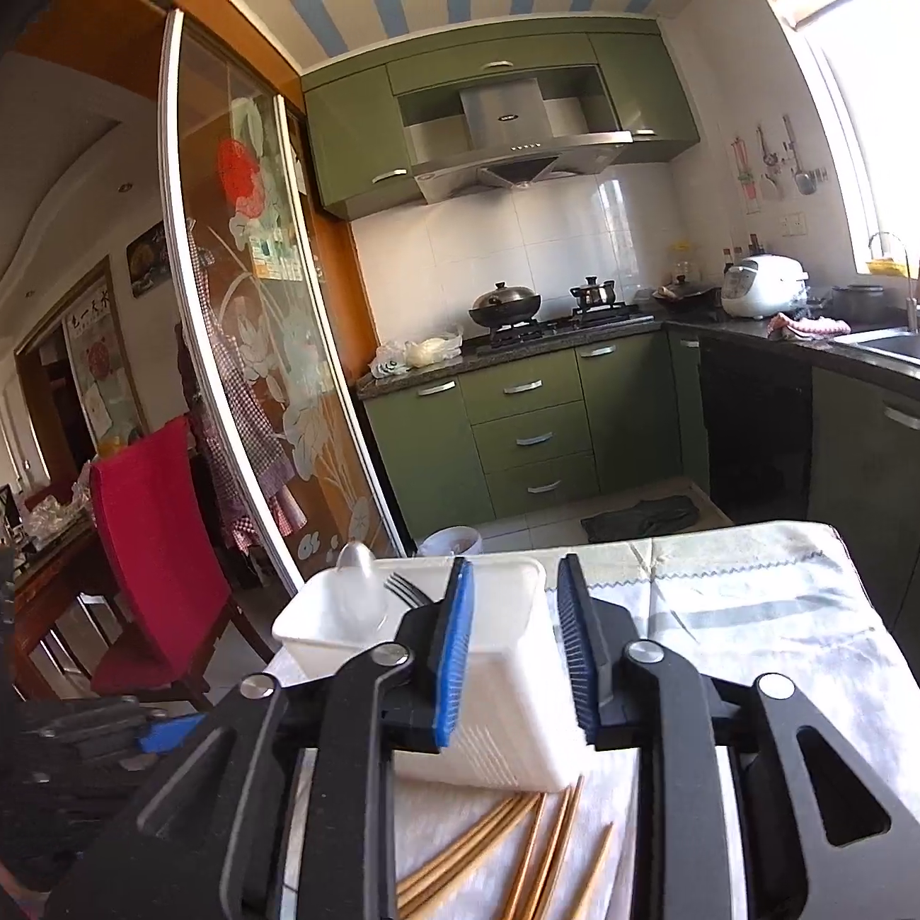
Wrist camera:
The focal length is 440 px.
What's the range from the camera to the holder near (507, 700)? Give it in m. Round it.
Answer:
Roughly 0.17 m from the viewpoint.
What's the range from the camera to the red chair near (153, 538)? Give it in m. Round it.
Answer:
Roughly 0.79 m from the viewpoint.
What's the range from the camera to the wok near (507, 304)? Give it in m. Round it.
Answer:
Roughly 1.73 m from the viewpoint.
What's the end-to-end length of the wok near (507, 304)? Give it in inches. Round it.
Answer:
It's about 12 in long.
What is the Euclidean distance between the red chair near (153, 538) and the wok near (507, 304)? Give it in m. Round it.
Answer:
1.53 m
